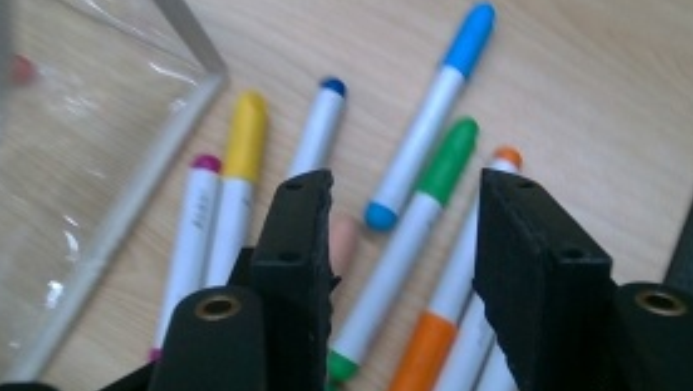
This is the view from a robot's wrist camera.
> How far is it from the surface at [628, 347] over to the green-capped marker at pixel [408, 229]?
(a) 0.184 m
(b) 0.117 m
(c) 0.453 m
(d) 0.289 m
a
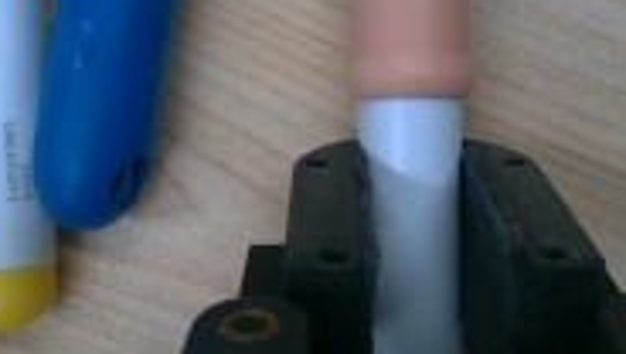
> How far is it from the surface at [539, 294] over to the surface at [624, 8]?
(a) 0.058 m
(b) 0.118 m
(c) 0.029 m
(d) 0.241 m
a
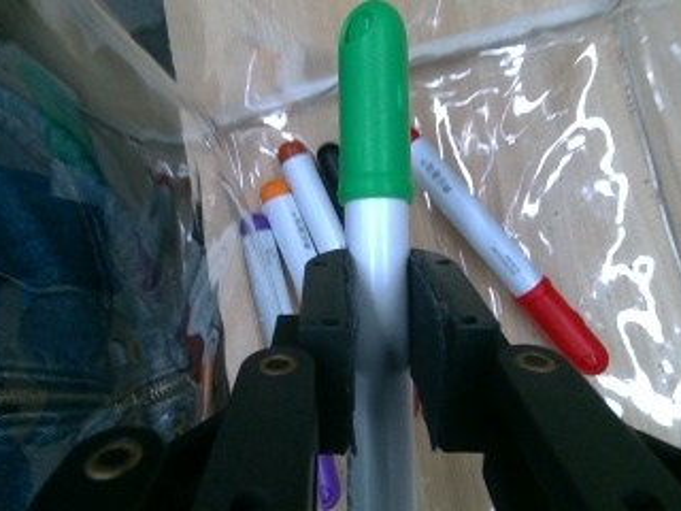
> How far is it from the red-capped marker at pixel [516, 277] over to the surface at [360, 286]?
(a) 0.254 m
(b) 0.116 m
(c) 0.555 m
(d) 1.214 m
b
